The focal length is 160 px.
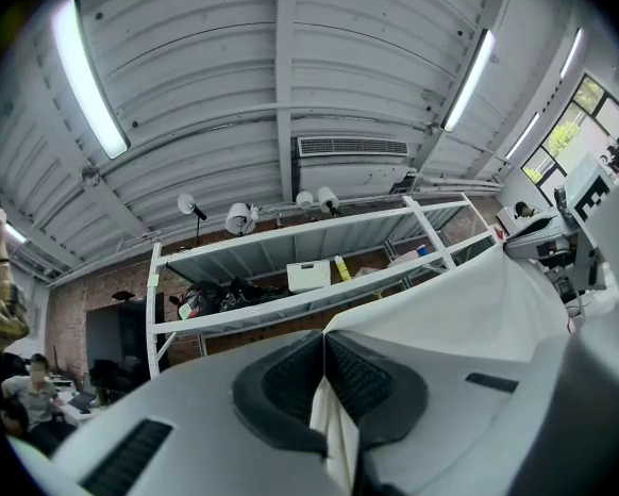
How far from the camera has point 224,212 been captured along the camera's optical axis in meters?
1.946

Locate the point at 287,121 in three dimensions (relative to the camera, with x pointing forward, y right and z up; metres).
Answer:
(1.102, -0.189, 1.009)

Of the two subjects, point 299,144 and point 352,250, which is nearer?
point 299,144

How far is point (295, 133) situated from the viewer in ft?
4.503

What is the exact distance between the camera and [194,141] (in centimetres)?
112.9

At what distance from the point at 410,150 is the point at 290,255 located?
2.122 metres

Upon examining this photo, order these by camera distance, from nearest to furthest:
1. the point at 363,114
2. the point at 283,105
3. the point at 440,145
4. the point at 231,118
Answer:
the point at 283,105, the point at 231,118, the point at 363,114, the point at 440,145

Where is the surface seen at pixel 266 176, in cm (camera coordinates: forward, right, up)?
(169.6, -48.6, 80.0)

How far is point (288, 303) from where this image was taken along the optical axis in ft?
2.474

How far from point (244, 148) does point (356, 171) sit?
1.148 metres

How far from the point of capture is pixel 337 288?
0.798 metres

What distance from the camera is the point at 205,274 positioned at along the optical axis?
1.149m

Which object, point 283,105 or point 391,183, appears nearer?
point 283,105

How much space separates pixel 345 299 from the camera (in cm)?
134.5

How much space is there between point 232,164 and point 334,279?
1536mm

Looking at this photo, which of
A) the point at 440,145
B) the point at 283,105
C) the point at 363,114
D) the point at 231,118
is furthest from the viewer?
the point at 440,145

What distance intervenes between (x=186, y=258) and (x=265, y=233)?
0.516 meters

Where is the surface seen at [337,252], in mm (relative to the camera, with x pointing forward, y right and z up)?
(1497, 266, -45)

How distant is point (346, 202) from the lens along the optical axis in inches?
71.32

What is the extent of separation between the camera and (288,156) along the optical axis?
4.526 ft

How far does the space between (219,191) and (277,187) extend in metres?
0.667

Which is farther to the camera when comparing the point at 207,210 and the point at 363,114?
the point at 207,210

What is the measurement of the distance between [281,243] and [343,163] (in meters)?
1.061
